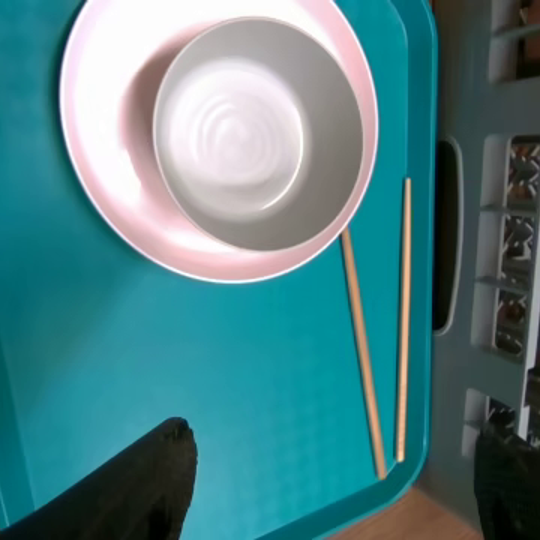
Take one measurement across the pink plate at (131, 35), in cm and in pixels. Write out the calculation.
Real size ≈ 18.9 cm
Edge pixels: (66, 141), (377, 141)
Size in the image = 377 − 66 = 311 px
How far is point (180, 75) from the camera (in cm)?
26.9
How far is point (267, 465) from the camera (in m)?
0.358
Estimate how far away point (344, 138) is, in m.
0.305
